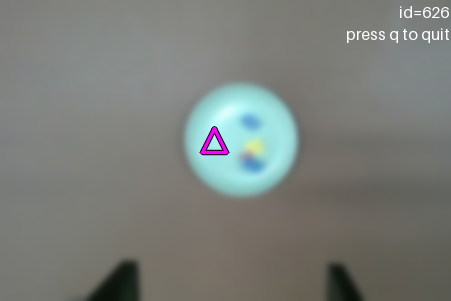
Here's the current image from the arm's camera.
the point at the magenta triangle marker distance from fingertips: 17.5in.
